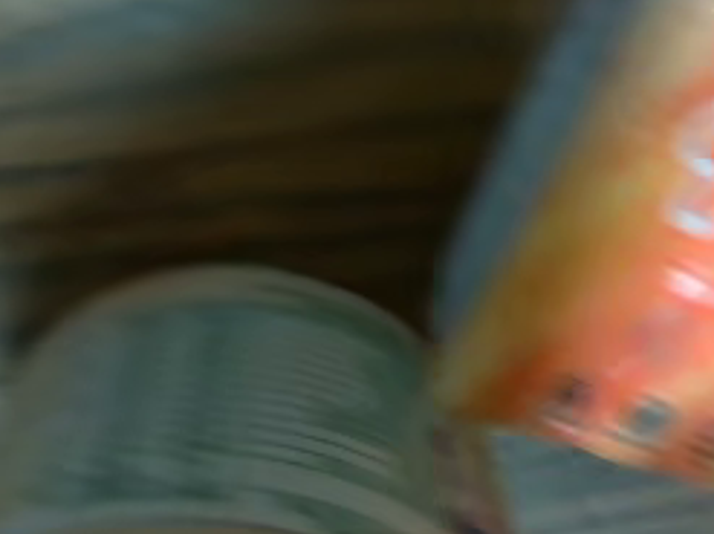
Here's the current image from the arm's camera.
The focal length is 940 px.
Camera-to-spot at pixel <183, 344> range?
3.9 in
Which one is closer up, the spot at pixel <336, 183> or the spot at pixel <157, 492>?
the spot at pixel <157, 492>
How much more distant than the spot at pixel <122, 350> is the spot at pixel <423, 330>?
0.9 in
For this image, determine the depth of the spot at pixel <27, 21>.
4.1 in
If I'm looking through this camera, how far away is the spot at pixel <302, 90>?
4.3 in
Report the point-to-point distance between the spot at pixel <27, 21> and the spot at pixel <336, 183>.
1.6 in
